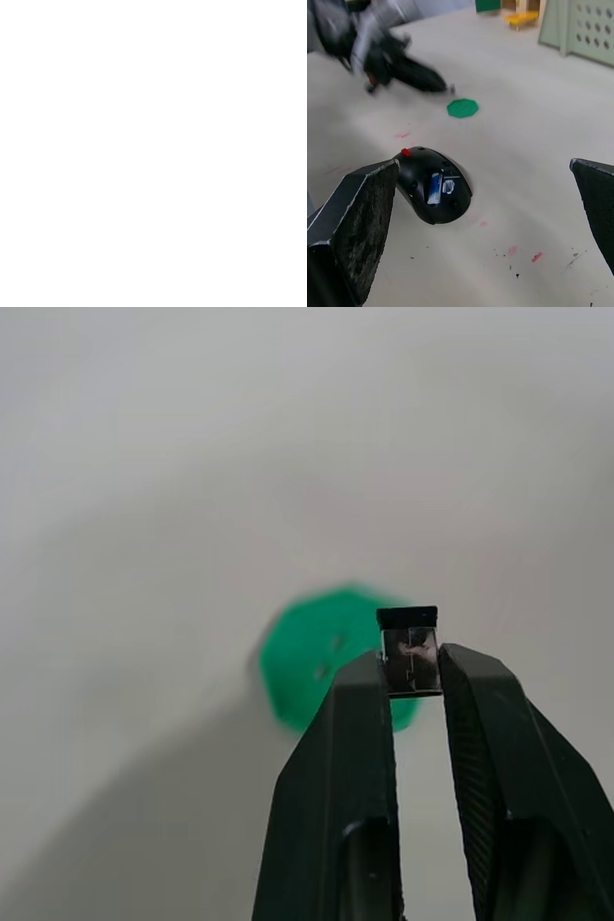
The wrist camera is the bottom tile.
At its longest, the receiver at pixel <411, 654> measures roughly 2 centimetres.
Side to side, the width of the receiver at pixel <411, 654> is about 1 centimetre.
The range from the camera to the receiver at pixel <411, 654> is 10 centimetres.
